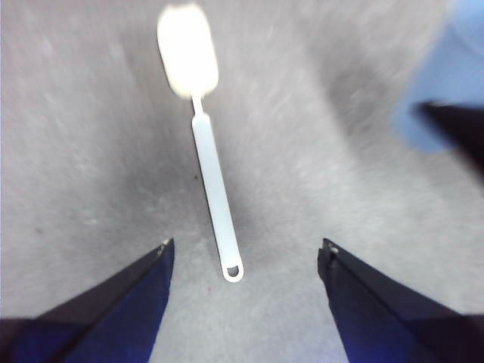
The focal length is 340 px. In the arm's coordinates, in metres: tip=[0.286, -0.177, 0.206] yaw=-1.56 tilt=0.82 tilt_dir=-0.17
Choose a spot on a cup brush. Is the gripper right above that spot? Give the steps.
Cup brush: at (213, 190)
Going straight down, the gripper lands at: (206, 305)
Offset right in the picture ≈ -0.001 m
Offset up in the picture ≈ 0.102 m
Picture right, in the arm's axes = (cos(yaw), sin(yaw)) = (cos(-1.56), sin(-1.56)) = (0.011, -1.000)
Picture up, in the arm's axes = (-sin(yaw), cos(yaw)) = (1.000, 0.011)
Move = offset right * picture right + offset up * picture up = -0.001 * (0.011, -1.000) + 0.102 * (1.000, 0.011) = (0.102, 0.002) m
New position = tip + move = (0.286, -0.177) + (0.102, 0.002) = (0.388, -0.175) m
Length of the move = sqrt(0.102^2 + 0.002^2) = 0.102 m
Lined up (within 0.02 m)? 0.102 >= 0.02, so no
